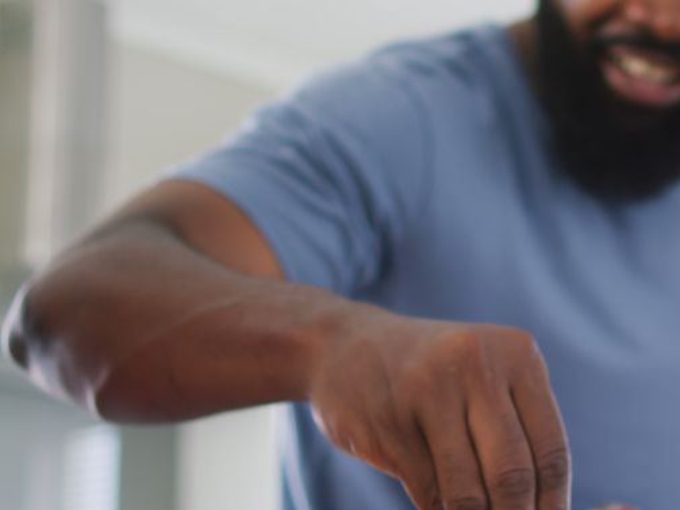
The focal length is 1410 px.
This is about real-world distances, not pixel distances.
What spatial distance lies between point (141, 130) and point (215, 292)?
343 centimetres

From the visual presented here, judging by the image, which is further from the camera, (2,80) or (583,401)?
(2,80)

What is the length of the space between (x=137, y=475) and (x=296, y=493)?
9.86ft

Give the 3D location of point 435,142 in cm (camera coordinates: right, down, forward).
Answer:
(7, -8, 101)

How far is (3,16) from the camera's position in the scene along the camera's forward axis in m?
3.83

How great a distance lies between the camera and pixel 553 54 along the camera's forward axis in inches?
43.8

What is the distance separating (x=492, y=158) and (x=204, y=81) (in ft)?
10.6

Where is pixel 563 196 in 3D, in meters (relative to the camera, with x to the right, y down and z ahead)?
(0.18, -0.05, 1.10)

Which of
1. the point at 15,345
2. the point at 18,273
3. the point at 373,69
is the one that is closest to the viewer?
the point at 15,345

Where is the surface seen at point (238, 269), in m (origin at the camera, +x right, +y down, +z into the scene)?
(-0.06, 0.01, 0.83)

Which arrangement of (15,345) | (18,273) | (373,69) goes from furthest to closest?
(18,273) → (373,69) → (15,345)

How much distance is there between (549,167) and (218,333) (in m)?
0.46

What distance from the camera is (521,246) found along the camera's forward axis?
40.9 inches

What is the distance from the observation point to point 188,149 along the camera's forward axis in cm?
417

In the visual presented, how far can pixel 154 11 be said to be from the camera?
4.06 m

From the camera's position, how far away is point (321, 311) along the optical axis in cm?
65

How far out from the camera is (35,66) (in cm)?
370

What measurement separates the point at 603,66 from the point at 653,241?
0.17 metres

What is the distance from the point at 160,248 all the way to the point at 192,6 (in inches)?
130

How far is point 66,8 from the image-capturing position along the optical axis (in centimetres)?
372

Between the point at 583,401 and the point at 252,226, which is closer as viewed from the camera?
the point at 252,226

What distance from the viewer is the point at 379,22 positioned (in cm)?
420

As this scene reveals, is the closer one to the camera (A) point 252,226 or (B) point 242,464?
(A) point 252,226
